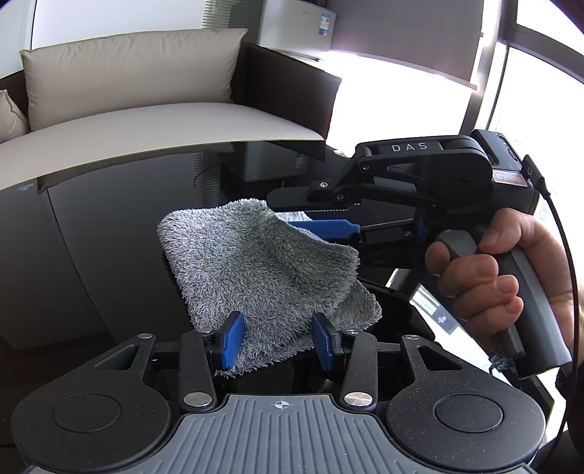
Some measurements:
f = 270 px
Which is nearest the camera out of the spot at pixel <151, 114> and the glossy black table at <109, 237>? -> The glossy black table at <109, 237>.
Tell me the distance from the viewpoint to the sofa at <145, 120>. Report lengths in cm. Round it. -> 68 centimetres.
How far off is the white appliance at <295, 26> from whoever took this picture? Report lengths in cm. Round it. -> 107 centimetres.
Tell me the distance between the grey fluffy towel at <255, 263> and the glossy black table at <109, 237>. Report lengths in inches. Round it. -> 6 inches.
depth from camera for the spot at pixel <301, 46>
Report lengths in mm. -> 1175 millimetres.
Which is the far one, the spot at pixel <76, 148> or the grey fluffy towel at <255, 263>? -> The spot at pixel <76, 148>.
